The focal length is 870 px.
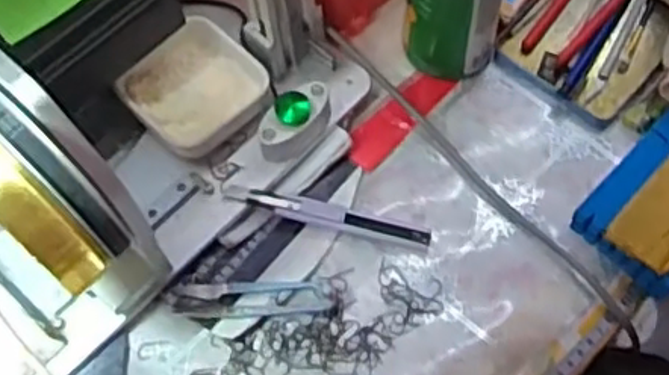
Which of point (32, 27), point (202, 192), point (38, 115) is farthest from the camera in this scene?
point (202, 192)

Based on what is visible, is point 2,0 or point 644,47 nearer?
point 2,0

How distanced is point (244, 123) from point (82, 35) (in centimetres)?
11.6

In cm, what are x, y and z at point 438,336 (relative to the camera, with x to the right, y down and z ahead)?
(6.5, 9.4, 54.4)

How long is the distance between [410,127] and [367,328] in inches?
5.75

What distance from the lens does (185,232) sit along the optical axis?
56.0 centimetres

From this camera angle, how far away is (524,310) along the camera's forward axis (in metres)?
0.547

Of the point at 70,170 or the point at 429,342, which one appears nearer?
the point at 70,170

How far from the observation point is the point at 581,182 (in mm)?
572

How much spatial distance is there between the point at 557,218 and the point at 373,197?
0.124m

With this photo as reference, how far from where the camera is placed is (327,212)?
1.862 ft

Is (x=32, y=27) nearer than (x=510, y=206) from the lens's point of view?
Yes

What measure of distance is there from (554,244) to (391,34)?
0.195 metres

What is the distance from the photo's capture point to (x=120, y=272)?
0.522 metres

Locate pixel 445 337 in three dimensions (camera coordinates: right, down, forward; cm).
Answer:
(7.0, 9.5, 54.4)

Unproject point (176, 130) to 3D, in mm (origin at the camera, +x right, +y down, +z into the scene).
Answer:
(-101, -36, 572)

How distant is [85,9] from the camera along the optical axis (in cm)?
51.2

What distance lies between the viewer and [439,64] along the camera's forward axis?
1.989 feet

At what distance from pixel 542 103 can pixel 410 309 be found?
0.179 m

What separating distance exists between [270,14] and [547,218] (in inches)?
8.69

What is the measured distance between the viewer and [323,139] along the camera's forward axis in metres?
0.588

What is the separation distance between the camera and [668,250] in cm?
51.9

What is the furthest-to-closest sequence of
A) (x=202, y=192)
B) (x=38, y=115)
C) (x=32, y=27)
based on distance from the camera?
(x=202, y=192) → (x=32, y=27) → (x=38, y=115)
